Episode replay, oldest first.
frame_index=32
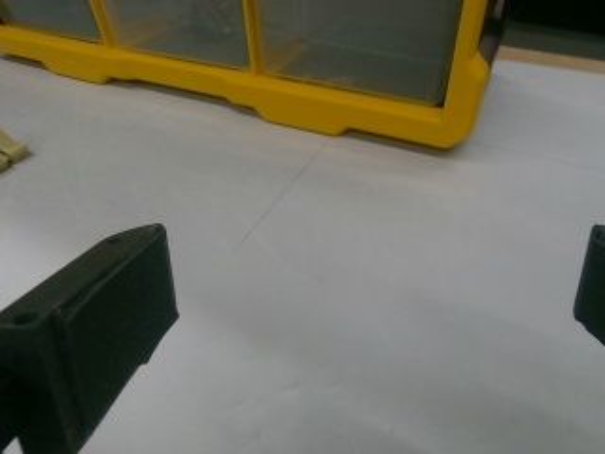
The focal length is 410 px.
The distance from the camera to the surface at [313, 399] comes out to 13 centimeters.
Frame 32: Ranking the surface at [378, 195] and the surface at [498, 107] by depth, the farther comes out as the surface at [498, 107].
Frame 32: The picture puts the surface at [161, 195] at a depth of 22 centimeters.
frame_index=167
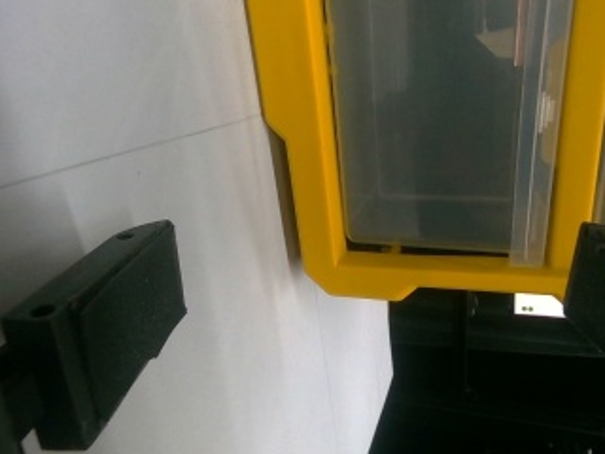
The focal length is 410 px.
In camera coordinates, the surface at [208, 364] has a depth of 14 centimeters.
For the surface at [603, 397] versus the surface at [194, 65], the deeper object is the surface at [603, 397].
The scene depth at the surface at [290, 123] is 16 centimeters.
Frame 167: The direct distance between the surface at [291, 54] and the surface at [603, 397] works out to 134 centimeters.
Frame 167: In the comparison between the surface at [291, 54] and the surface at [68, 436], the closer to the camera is the surface at [68, 436].
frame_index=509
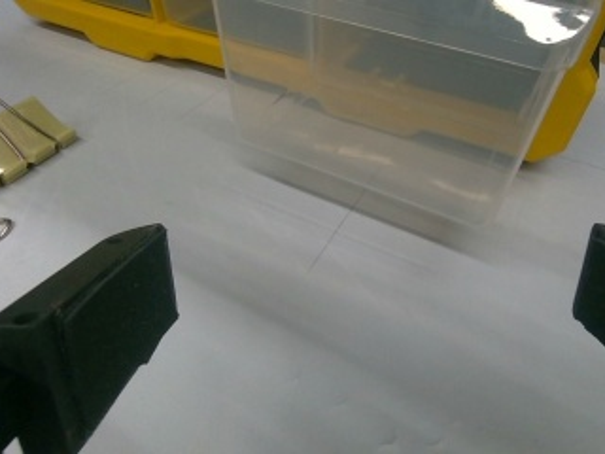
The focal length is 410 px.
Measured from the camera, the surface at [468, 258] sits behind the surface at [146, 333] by 9 centimeters.
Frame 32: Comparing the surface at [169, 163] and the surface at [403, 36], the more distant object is the surface at [169, 163].
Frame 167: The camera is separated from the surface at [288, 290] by 19 centimeters.
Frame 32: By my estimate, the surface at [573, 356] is 14 centimeters from the camera.
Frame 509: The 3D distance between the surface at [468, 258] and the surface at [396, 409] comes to 7 centimeters.
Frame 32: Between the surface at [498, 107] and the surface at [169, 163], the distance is 22 centimeters.
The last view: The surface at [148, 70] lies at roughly 29 centimeters from the camera.
